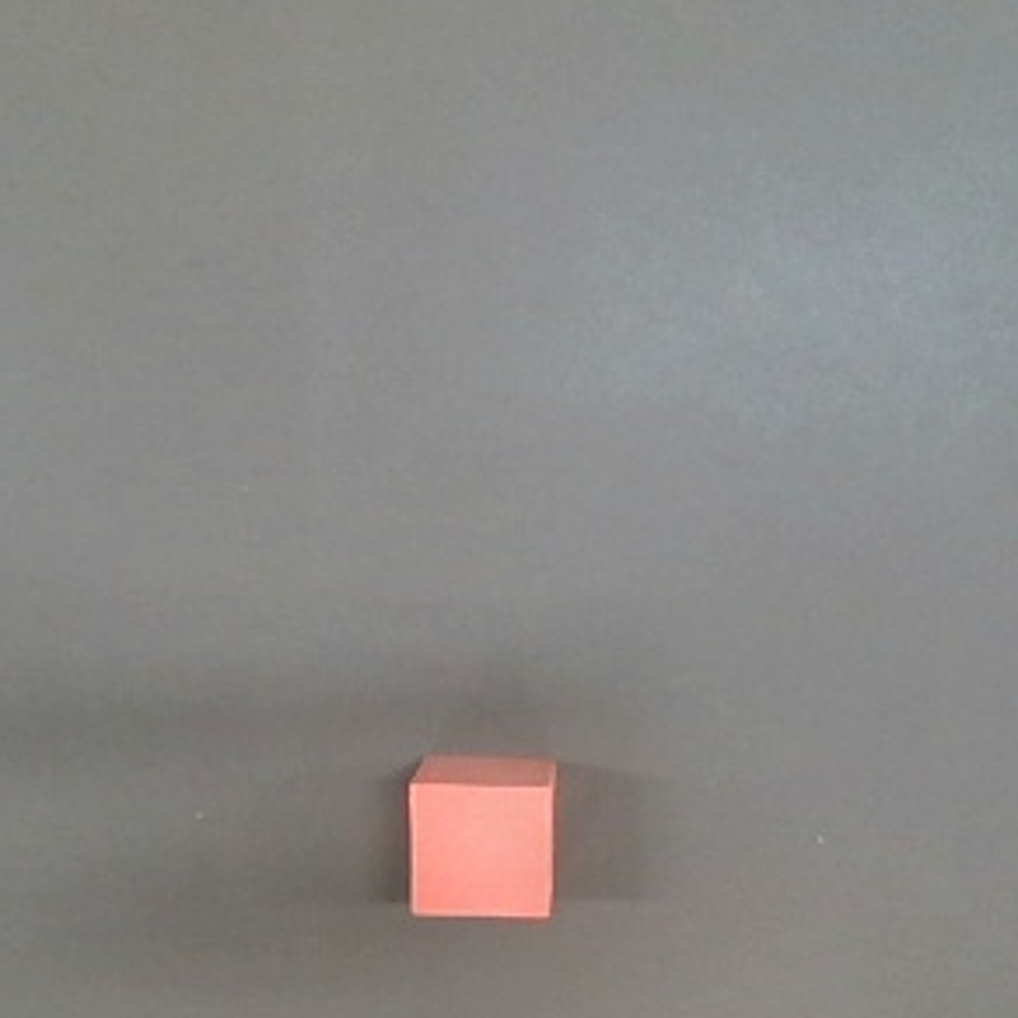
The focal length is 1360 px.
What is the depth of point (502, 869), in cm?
59.4
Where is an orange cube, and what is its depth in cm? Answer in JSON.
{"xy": [481, 813], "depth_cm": 59.0}
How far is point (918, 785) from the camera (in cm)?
64.2
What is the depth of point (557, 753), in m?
0.645
